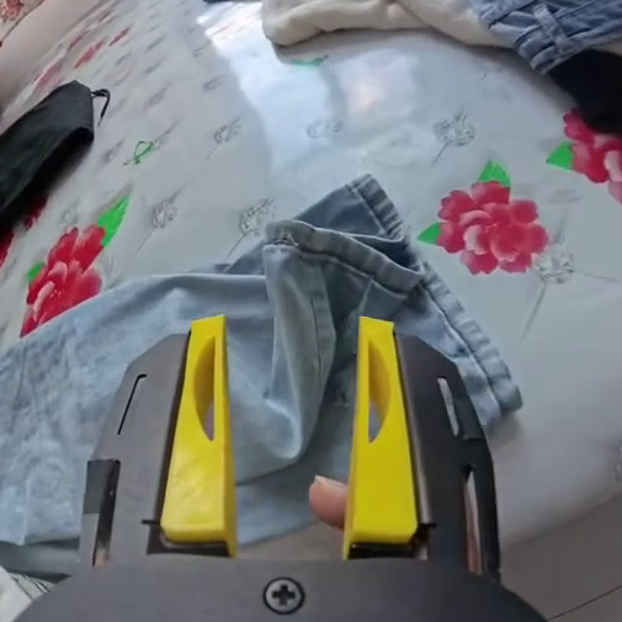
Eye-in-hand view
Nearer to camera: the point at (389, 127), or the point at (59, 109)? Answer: point at (389, 127)
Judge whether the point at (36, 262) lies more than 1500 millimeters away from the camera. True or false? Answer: false
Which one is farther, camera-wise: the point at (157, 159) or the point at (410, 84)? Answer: point at (157, 159)
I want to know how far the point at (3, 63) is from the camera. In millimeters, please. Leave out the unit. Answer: 1284
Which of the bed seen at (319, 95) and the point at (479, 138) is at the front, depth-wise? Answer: point at (479, 138)
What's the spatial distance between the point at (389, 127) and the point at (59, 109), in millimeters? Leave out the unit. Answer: 900
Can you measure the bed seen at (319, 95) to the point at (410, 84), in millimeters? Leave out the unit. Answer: 130
